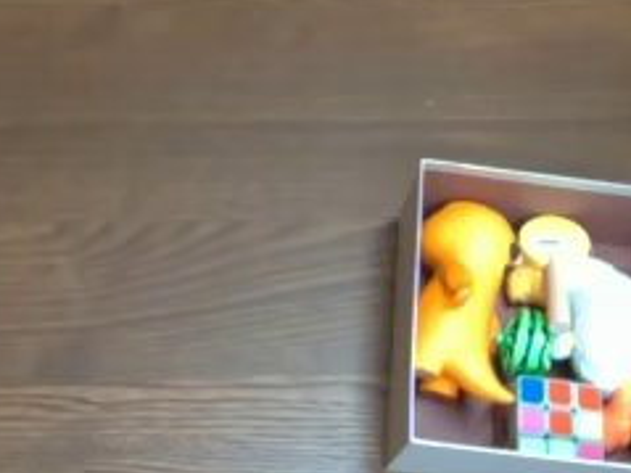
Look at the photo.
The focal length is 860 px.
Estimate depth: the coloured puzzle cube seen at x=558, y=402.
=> About 0.549 meters.
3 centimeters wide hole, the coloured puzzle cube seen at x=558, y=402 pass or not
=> no
